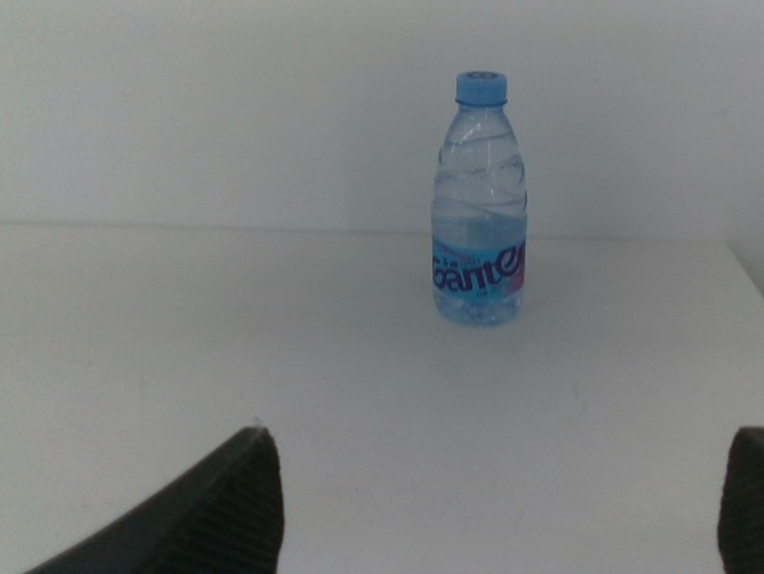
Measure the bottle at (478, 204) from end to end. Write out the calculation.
Real size ≈ 16.9 cm
Opposite edges: (478, 72), (478, 324)
Size in the image = 324 - 72 = 252 px
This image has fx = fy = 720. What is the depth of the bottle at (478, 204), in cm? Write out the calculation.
Depth = focal length · real size / size in the image = 720 · 16.9 / 252 = 48.3 cm
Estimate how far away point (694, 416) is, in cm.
42.8
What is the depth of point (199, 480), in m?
0.10
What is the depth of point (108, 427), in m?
0.41
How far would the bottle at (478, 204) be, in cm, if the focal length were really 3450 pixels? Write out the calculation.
Depth = focal length · real size / size in the image = 3450 · 16.9 / 252 = 231.4 cm
